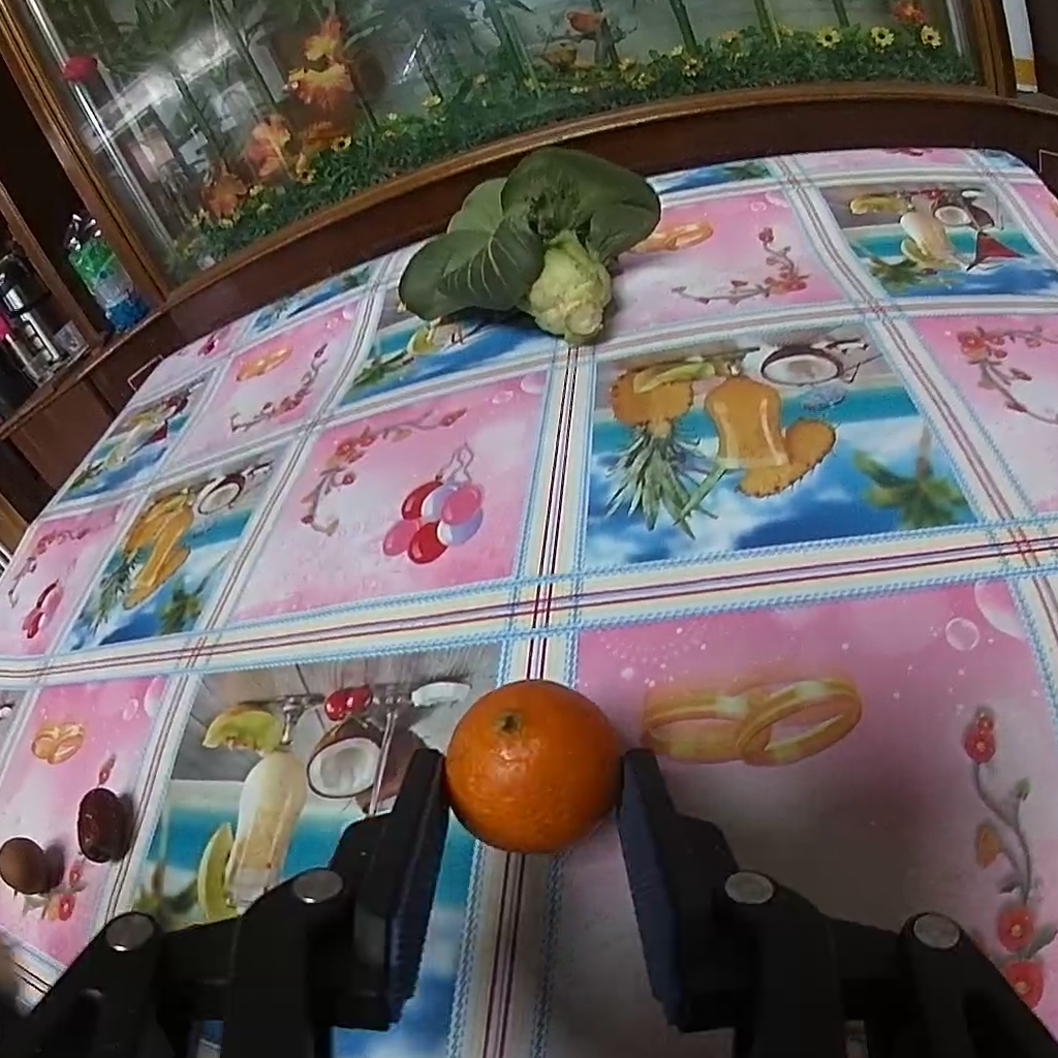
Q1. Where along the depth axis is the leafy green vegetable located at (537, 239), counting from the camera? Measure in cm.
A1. About 25.7 centimeters from the camera.

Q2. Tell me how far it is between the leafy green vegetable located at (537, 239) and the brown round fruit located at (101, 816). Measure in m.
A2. Close to 0.297 meters.

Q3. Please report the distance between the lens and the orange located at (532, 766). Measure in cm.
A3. Somewhere near 10.6 centimeters.

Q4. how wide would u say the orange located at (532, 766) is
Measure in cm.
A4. 3.1 centimeters, roughly.

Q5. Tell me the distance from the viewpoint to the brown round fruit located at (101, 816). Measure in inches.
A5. 6.9 inches, roughly.

